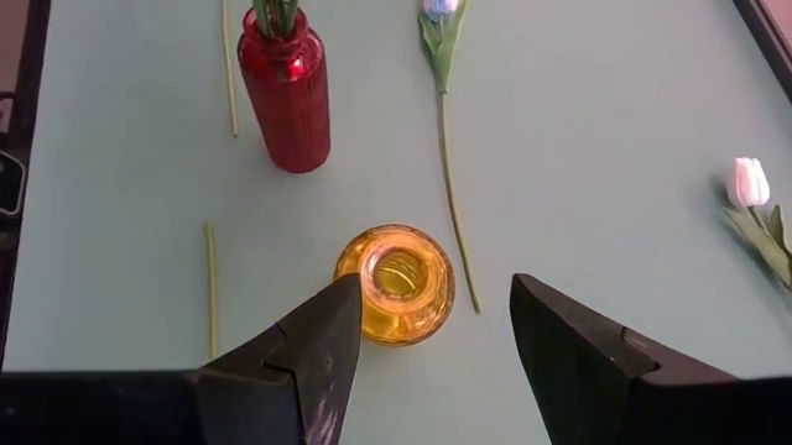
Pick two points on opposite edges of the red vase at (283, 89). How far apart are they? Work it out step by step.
Real span ~ 5.0 cm
Opposite edges: (248, 92), (327, 87)
Apparent span = sqrt((327 - 248)**2 + (92 - 87)**2) = 79 px
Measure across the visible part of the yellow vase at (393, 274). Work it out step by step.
Real span ~ 7.1 cm
Opposite edges: (369, 228), (427, 336)
Apparent span = sqrt((427 - 369)**2 + (336 - 228)**2) = 123 px
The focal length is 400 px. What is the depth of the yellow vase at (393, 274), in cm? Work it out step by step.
Distance = focal length * real span / apparent span = 400 * 7.1 / 123 = 23.1 cm
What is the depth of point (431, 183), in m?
0.35
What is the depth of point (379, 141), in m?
0.35
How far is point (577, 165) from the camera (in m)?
0.37
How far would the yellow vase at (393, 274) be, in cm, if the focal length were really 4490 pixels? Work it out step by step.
Distance = focal length * real span / apparent span = 4490 * 7.1 / 123 = 259.2 cm
